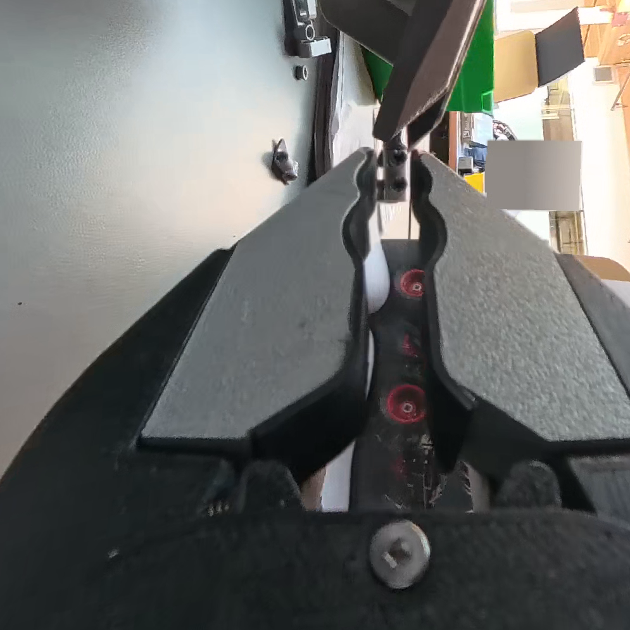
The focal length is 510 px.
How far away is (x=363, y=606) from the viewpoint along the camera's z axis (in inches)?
2.09

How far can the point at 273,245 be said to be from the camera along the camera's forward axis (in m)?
0.099

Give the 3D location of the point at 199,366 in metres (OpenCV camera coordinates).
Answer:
(-0.016, 0.006, 0.080)

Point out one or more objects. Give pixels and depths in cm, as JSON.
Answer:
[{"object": "green bin", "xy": [477, 74], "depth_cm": 35.9}]

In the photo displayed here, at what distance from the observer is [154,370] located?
8.0cm

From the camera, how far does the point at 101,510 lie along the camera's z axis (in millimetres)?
67

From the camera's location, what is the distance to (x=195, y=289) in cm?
9.2

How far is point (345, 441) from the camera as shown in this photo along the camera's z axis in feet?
0.272

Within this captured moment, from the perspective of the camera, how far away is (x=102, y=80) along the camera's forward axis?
5.14 inches

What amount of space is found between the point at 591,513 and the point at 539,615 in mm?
15

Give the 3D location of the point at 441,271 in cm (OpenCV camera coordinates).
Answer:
(2.3, -0.8, 8.9)

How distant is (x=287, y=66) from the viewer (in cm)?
23.5
